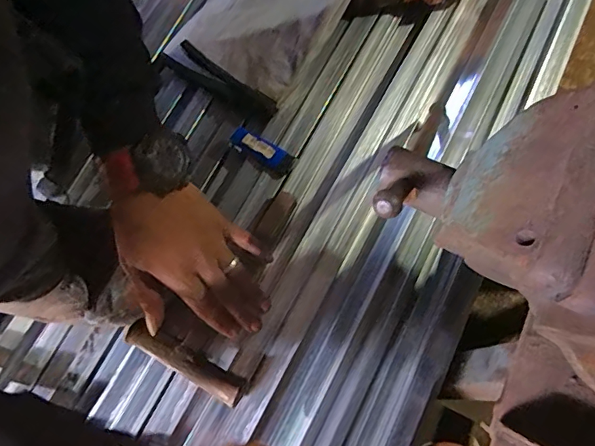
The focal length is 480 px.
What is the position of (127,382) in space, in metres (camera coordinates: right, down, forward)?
(-0.161, 0.151, 0.483)

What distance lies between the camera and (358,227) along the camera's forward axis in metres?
0.509

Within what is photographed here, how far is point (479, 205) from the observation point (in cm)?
27.9

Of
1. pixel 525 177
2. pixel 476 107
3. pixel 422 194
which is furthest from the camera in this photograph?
pixel 476 107

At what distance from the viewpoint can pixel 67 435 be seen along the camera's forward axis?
0.334 m

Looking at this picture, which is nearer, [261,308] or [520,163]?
[520,163]

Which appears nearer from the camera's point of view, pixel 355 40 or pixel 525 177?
pixel 525 177

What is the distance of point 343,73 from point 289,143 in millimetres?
116

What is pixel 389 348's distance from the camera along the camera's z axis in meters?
0.510

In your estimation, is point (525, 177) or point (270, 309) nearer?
point (525, 177)

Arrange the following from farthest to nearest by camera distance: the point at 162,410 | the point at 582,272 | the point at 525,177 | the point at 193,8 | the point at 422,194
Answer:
the point at 193,8
the point at 162,410
the point at 422,194
the point at 525,177
the point at 582,272

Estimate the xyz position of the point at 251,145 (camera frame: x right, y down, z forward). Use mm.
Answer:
(-50, -87, 530)

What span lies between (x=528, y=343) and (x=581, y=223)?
0.685 ft

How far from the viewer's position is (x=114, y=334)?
0.510m

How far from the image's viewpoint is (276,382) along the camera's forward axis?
1.541 feet

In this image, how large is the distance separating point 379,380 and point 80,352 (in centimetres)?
30.8

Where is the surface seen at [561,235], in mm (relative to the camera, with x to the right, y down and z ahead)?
(130, 6, 227)

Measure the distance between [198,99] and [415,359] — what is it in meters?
0.407

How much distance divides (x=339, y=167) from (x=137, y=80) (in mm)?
236

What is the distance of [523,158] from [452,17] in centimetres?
38.5

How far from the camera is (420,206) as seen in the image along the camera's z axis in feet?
1.152

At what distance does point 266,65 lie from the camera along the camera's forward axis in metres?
0.556

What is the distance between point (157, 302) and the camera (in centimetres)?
43.9
